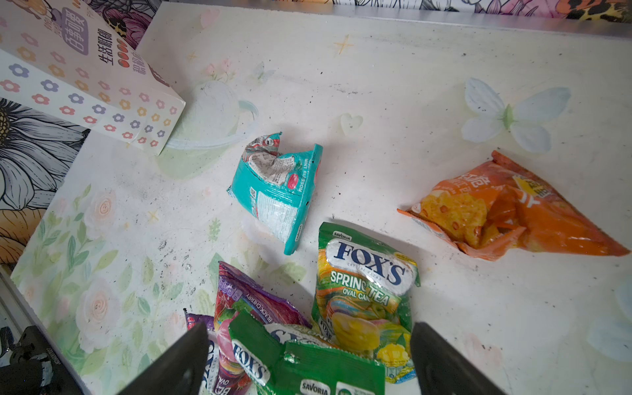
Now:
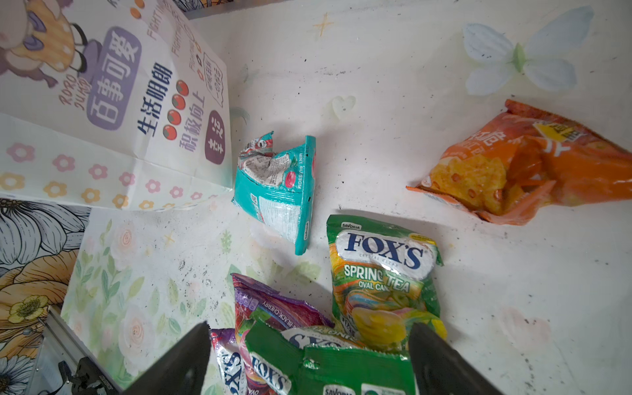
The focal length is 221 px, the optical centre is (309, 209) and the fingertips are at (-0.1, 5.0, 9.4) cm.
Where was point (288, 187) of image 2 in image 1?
[289, 188]
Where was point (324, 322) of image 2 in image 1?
[302, 322]
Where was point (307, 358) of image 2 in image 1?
[288, 352]
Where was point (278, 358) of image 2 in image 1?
[260, 349]
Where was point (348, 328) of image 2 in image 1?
[325, 331]
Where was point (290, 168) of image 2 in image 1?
[293, 170]
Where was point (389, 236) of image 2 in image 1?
[376, 251]
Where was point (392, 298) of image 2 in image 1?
[371, 308]
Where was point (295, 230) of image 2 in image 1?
[288, 230]
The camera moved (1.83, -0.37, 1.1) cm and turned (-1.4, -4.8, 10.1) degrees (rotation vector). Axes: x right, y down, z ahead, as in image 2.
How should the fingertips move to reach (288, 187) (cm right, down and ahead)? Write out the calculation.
Same point in image 1: (289, 188)
Lens distortion: small
Without the rotation = (289, 188) rotated by (1.4, 4.8, -10.1) degrees = (304, 185)
Shift in x = 304 - 288 = 16 px
Pixels from centre = 304 - 309 = -5 px
Depth = (focal length * move right - pixels from centre * move ahead) / shift = (221 * 1.83 - (-5) * 1.1) / 16 = (404.43 - (-5.5)) / 16 = 409.93 / 16 = 25.6 cm
Right of the camera ~ -2.5 cm
Down from the camera ~ -2.4 cm
From the fingertips = (right, down, depth) - fingertips = (-2.5, -2.4, 25.6) - (-0.1, 5.0, 9.4) = (-2.4, -7.4, 16.2) cm
Would the fingertips close on that exact spot? no
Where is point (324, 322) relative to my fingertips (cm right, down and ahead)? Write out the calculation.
Same point in image 1: (302, 322)
Lens distortion: small, but non-square pixels can throw off triangulation
Depth ~ 25.4 cm
Right of the camera ~ 1.7 cm
Down from the camera ~ 12.1 cm
From the fingertips = (right, down, depth) - fingertips = (1.7, 12.1, 25.4) - (-0.1, 5.0, 9.4) = (1.8, 7.1, 16.0) cm
Would the fingertips close on that exact spot? no
